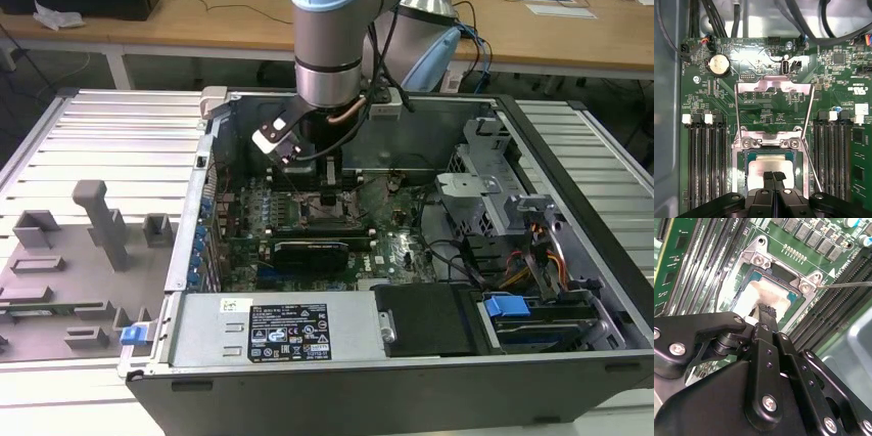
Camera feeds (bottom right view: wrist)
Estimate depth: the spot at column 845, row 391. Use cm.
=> around 10.2 cm
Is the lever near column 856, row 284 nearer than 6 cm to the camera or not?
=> no
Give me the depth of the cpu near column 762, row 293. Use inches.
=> around 6.2 in
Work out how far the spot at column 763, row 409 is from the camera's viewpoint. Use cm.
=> around 5.9 cm
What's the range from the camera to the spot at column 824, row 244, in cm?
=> around 13.8 cm
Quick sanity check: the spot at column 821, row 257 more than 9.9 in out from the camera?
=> no
